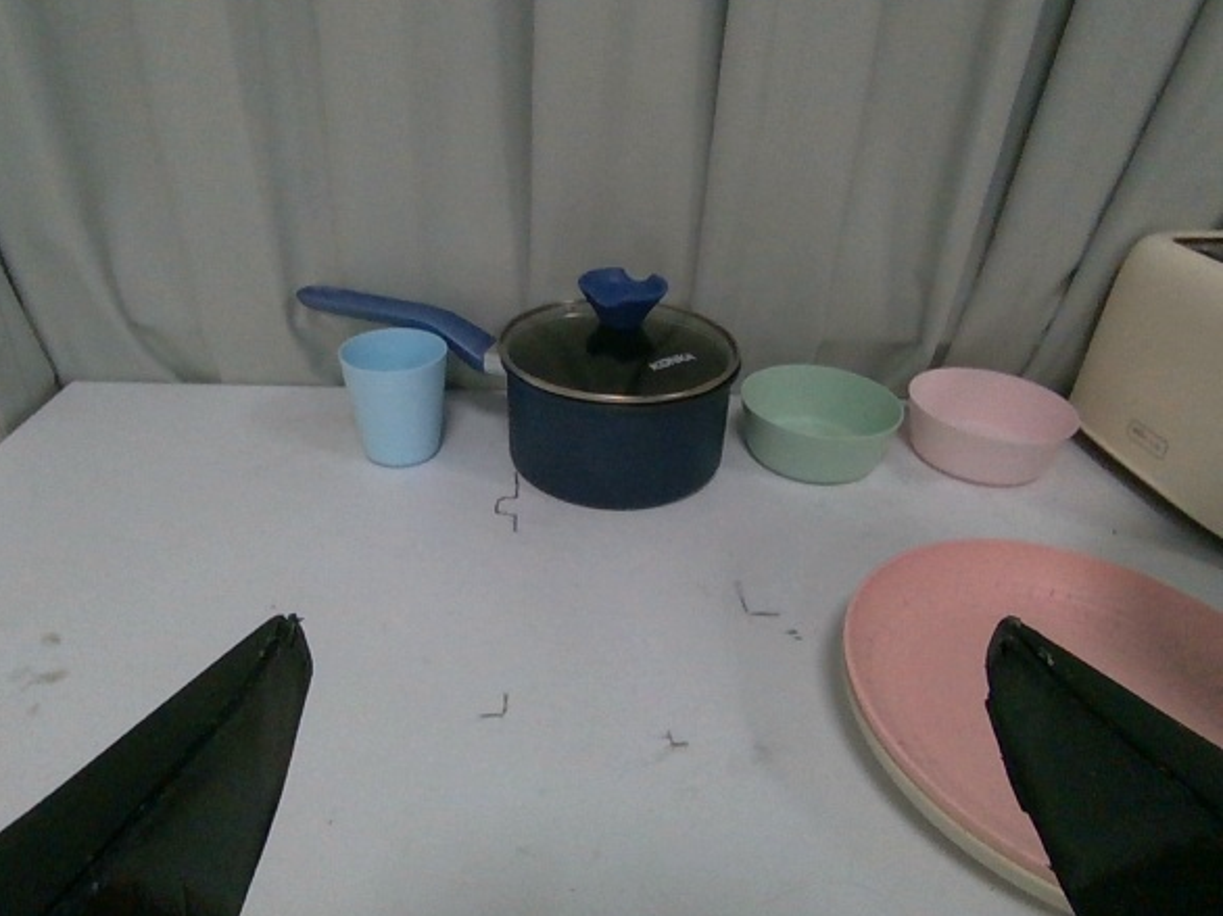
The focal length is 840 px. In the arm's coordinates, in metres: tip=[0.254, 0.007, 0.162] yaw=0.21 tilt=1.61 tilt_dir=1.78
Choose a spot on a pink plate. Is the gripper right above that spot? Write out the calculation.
Pink plate: pixel (961, 645)
Where the gripper would land: below the picture
Error right in the picture ≈ 0.223 m
Error up in the picture ≈ 0.267 m
Picture right, in the arm's axes = (cos(yaw), sin(yaw)) = (cos(0.21), sin(0.21)) = (0.978, 0.208)
Picture up, in the arm's axes = (-sin(yaw), cos(yaw)) = (-0.208, 0.978)
Move = error right · picture right + error up · picture up = 0.223 · (0.978, 0.208) + 0.267 · (-0.208, 0.978) = (0.163, 0.308) m
Target = tip + move = (0.254, 0.007) + (0.163, 0.308) = (0.417, 0.315) m
Distance to move = √(0.163² + 0.308²) = 0.348 m
Lined up (within 0.02 m)? 0.348 ≥ 0.02, so no
